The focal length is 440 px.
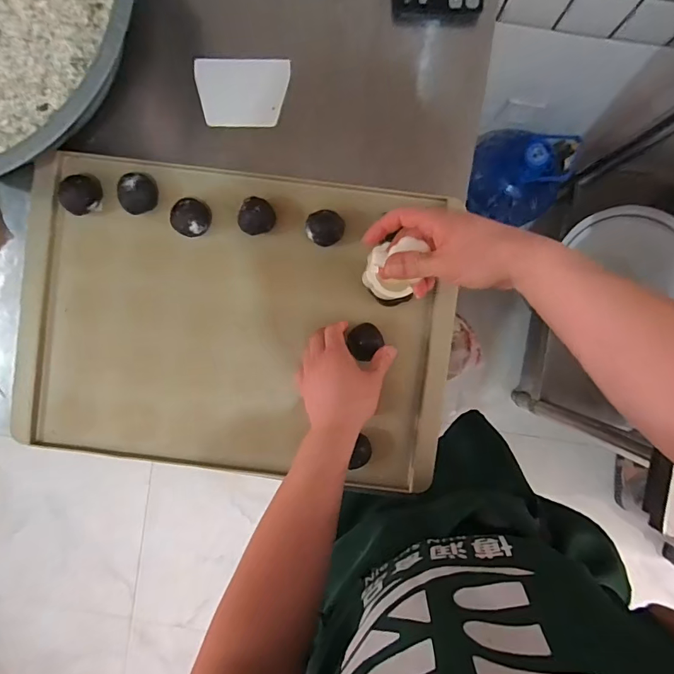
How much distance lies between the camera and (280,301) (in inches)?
23.31

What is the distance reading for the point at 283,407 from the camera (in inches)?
23.66

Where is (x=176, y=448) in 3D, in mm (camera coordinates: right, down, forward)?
(-216, 151, 585)

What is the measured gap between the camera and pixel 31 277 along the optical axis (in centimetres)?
58.7

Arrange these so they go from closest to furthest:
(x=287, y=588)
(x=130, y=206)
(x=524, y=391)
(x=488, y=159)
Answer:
(x=287, y=588)
(x=130, y=206)
(x=488, y=159)
(x=524, y=391)

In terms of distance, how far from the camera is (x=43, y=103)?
519mm

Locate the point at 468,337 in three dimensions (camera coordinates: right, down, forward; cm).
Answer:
(35.1, 0.3, 116.0)

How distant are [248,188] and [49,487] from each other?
48.32 inches

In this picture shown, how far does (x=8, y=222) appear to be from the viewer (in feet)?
1.971

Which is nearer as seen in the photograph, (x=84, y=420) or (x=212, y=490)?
(x=84, y=420)

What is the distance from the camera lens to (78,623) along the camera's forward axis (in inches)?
58.06

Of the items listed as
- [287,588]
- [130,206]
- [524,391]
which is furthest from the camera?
[524,391]

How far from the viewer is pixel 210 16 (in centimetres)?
68.9

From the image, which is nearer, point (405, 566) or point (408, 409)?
point (405, 566)

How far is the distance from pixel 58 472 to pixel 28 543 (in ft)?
1.085

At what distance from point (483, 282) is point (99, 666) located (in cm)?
191.5

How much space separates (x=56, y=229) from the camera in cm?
57.5

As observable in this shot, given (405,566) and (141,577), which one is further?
(141,577)

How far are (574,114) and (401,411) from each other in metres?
0.860

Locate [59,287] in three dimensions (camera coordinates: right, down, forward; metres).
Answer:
(-0.364, -0.064, 0.578)

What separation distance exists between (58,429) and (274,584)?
40.7cm

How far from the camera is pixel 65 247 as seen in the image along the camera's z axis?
575mm

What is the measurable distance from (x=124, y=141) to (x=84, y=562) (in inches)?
54.46
